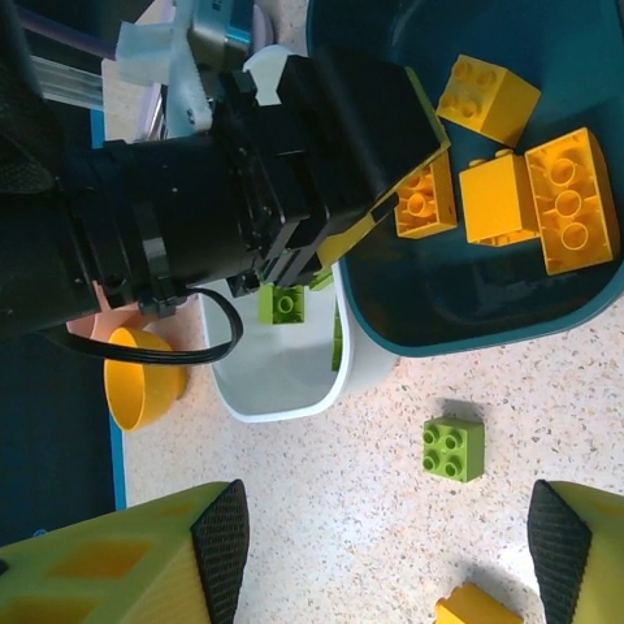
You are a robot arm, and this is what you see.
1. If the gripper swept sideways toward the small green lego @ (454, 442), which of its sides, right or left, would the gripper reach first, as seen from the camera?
left
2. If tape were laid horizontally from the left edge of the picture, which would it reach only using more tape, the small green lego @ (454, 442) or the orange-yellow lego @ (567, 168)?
the orange-yellow lego
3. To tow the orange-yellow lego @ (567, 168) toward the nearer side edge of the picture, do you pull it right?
yes
